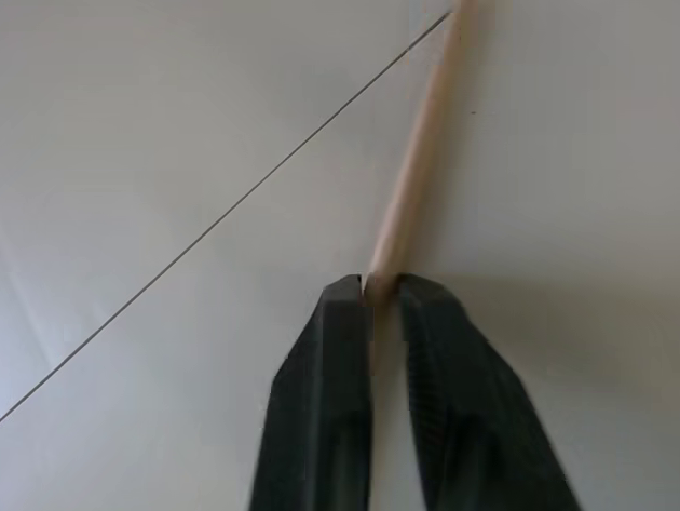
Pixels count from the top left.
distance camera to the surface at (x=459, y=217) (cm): 10
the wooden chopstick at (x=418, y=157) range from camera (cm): 10
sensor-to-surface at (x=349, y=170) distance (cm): 11
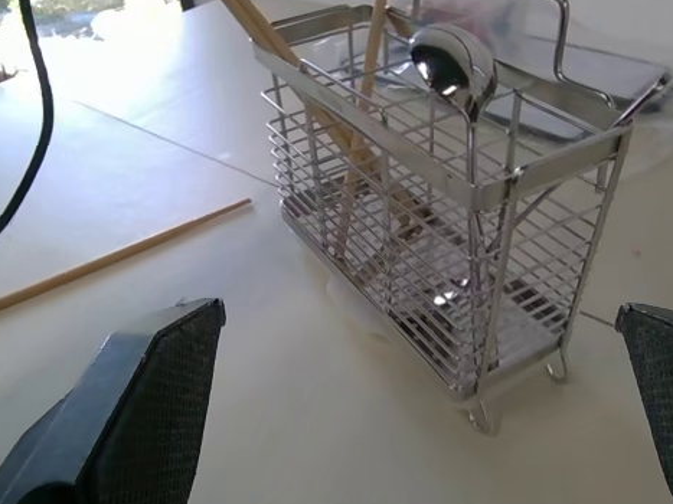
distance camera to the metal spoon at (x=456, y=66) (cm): 25
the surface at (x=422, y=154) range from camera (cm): 21
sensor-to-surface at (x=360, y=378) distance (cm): 31
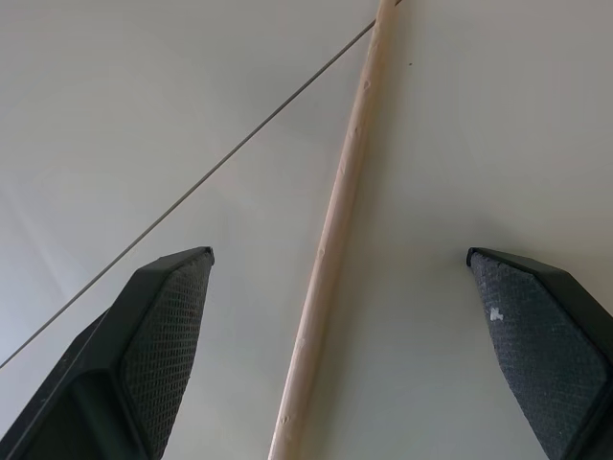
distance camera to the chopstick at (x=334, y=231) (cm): 11
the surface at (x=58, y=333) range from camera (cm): 14
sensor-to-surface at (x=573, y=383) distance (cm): 6
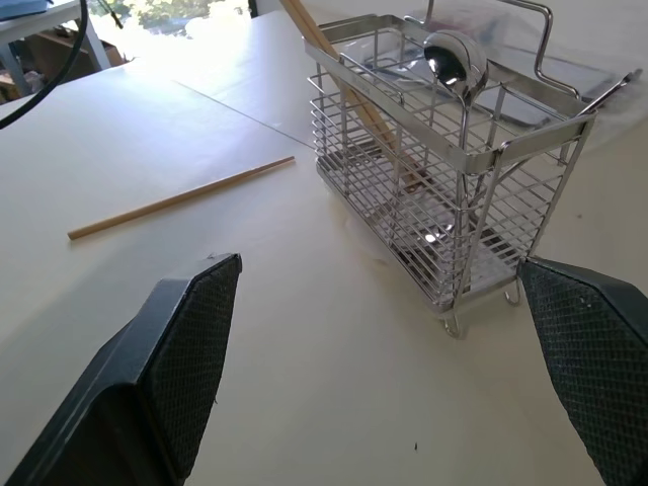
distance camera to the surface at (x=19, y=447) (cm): 24
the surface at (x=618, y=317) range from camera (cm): 7
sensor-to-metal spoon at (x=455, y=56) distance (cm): 22
